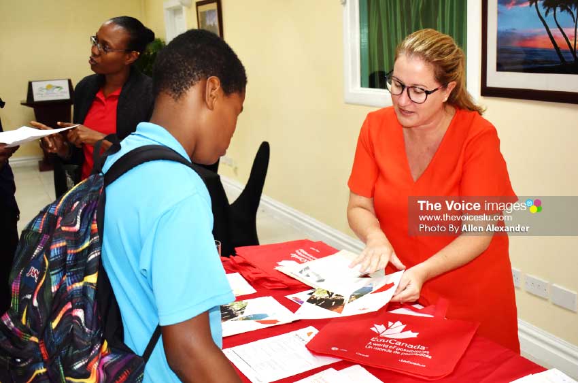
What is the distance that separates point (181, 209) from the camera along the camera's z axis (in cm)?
87

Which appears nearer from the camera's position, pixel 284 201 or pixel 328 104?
pixel 328 104

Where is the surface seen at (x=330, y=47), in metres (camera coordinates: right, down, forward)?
(0.31, -1.08, 4.11)

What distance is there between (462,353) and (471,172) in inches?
24.5

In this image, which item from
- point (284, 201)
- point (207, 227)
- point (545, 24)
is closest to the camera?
point (207, 227)

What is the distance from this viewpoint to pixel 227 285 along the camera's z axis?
916 mm

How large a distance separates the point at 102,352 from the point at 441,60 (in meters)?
1.28

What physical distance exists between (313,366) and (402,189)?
0.79m

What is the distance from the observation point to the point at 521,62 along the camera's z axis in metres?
2.59

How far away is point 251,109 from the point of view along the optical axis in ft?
18.4

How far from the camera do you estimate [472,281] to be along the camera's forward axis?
5.91ft

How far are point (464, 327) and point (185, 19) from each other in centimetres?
642

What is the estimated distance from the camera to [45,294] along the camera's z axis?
36.9 inches

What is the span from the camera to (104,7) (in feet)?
28.5

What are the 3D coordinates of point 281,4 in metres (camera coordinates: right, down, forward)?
(-0.06, -1.59, 4.68)

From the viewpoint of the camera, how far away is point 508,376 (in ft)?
3.96

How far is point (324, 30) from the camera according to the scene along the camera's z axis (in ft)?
13.6

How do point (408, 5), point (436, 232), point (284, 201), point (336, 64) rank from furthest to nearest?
1. point (284, 201)
2. point (336, 64)
3. point (408, 5)
4. point (436, 232)

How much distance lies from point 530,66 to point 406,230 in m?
1.23

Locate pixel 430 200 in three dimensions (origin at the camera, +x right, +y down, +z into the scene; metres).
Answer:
(0.46, 0.03, 1.80)

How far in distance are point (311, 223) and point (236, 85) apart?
3668 mm

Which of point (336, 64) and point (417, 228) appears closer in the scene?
point (417, 228)

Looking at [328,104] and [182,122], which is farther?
[328,104]
